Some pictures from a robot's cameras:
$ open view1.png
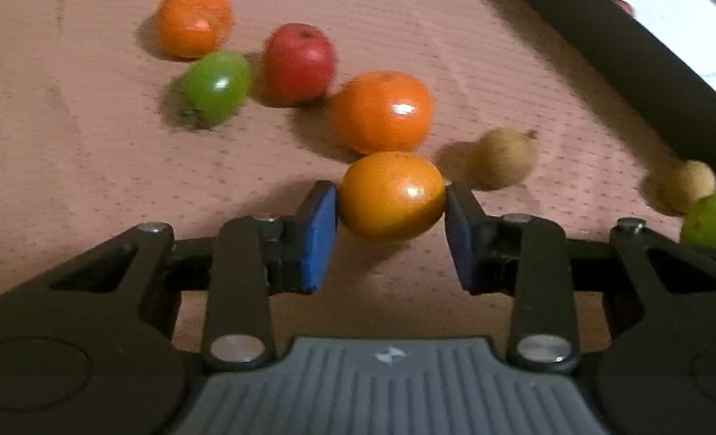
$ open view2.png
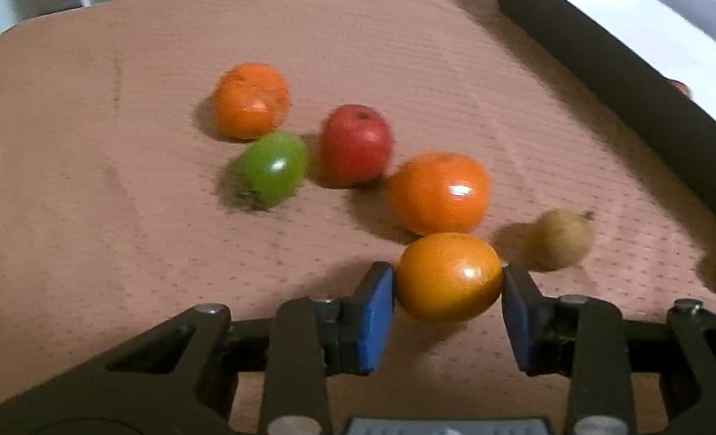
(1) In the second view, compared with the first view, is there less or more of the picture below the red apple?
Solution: less
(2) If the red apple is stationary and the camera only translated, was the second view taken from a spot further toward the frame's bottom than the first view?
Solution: no
